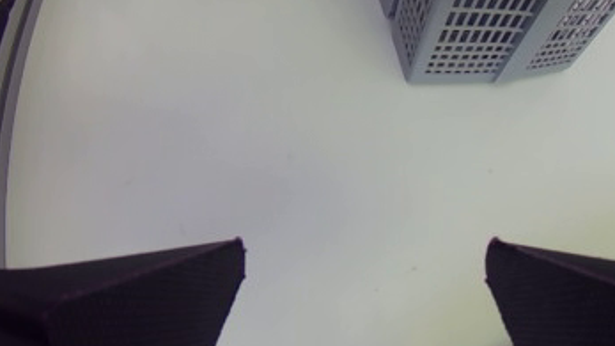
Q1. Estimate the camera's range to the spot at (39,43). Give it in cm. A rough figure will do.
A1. 29 cm

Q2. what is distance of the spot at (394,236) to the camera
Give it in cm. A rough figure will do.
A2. 23 cm

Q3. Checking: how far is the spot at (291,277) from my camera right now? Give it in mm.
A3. 220 mm

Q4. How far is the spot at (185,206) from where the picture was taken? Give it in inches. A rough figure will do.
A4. 9 in

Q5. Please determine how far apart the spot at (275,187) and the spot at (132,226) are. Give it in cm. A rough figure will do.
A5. 9 cm

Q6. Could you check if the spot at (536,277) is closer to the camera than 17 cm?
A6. Yes

